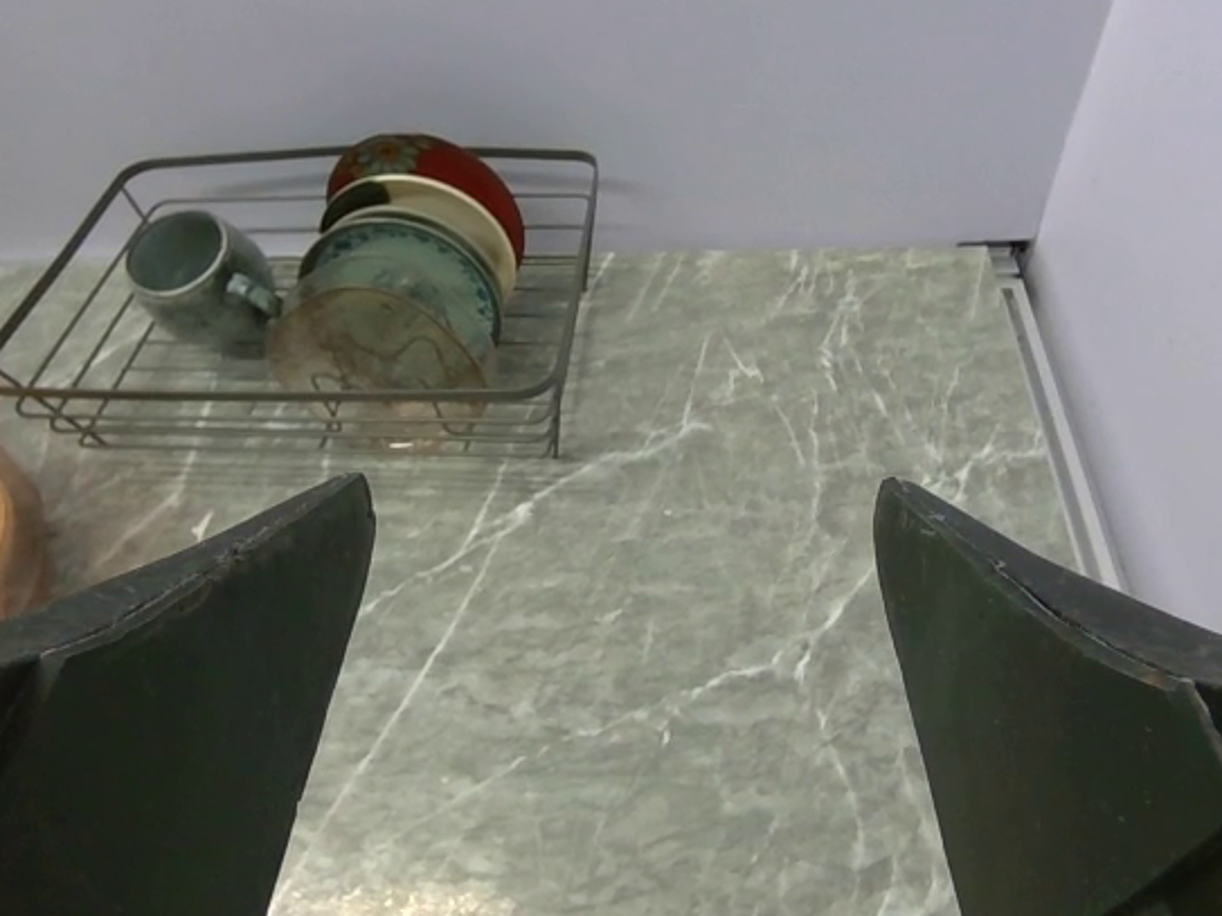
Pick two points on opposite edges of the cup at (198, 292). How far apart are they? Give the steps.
Physical span ≈ 9.6 cm
Edges: (180, 338), (226, 226)
Span in the image = √((226 − 180)² + (338 − 226)²) = 121 px
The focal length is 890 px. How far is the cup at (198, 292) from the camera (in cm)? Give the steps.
Distance = focal length × physical span ÷ span in the image = 890 × 9.6 ÷ 121 = 70.6 cm
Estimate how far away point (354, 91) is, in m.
0.686
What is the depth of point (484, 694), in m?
0.538
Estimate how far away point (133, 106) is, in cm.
70.8
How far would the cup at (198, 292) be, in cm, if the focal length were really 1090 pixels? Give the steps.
Distance = focal length × physical span ÷ span in the image = 1090 × 9.6 ÷ 121 = 86.5 cm
